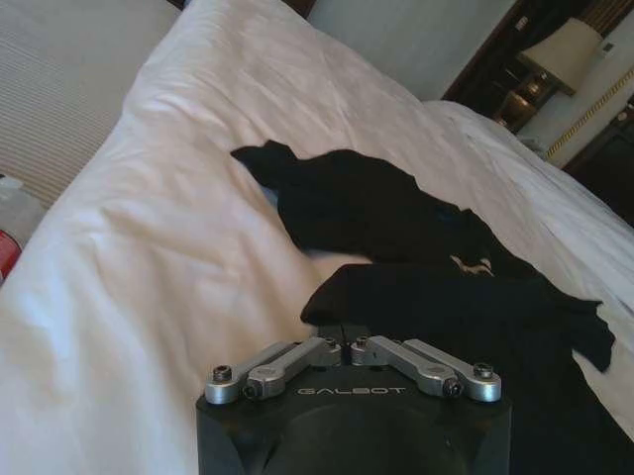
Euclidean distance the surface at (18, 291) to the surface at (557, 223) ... 128.3 centimetres
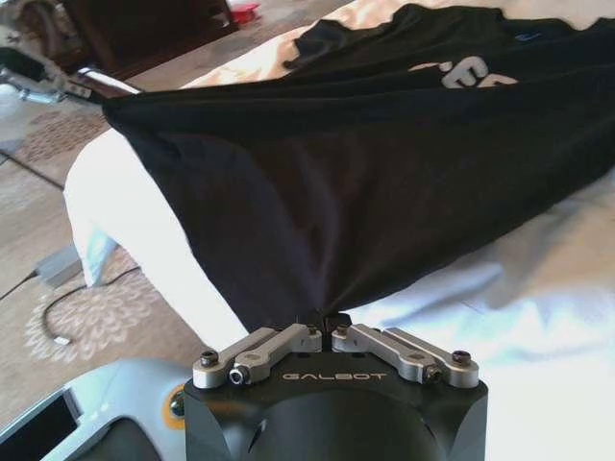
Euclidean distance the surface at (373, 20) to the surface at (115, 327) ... 103.9 centimetres
